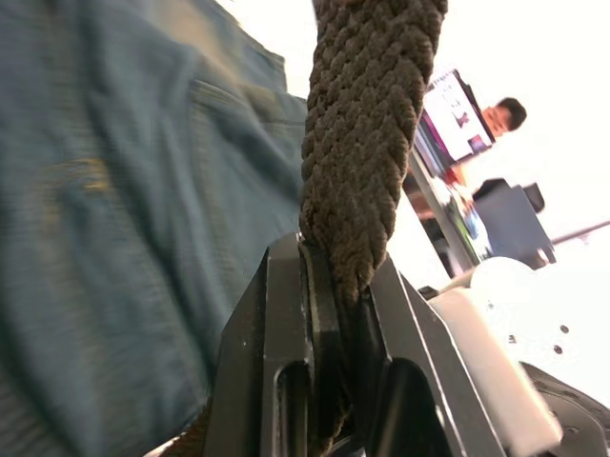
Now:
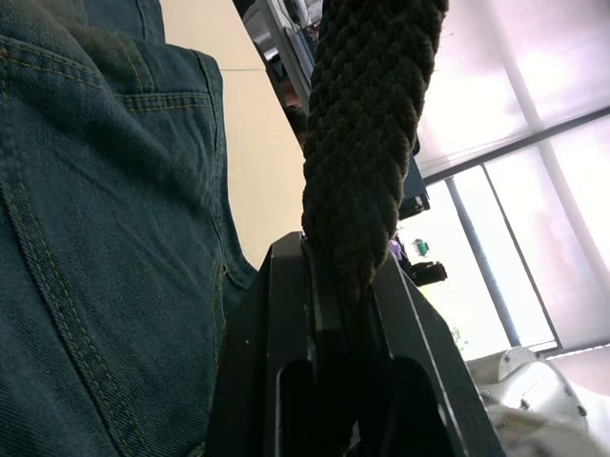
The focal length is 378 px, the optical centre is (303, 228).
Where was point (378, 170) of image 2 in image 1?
on the gripper
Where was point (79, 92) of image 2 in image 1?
[244, 123]
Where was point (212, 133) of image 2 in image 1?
hidden
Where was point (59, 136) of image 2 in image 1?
[231, 147]
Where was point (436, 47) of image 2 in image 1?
on the gripper
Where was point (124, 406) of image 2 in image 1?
hidden
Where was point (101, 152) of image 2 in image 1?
[253, 160]
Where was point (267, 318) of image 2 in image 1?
on the gripper
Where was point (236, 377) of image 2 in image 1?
on the gripper
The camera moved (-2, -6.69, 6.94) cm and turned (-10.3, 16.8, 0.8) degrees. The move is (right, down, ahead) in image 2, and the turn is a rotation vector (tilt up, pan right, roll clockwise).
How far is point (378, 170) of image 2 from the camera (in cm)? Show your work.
In image 1: it moves with the camera, so can't triangulate
Depth ~ 6.4 cm
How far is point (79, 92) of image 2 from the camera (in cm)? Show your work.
In image 1: (244, 123)
Lens distortion: small
With the camera's turn undone = (244, 123) rotated by (10.3, -16.8, -0.8) degrees = (109, 31)
Disparity in y = 31 - 92 = -61 px
Pixels from centre = 31 - 228 = -197 px
Depth = (focal length * move down - pixels from centre * move ahead) / disparity = (378 * (-6.69) - (-197) * 6.94) / (-61) = (-2528.82 - (-1367.18)) / (-61) = -1161.64 / (-61) = 19.0 cm
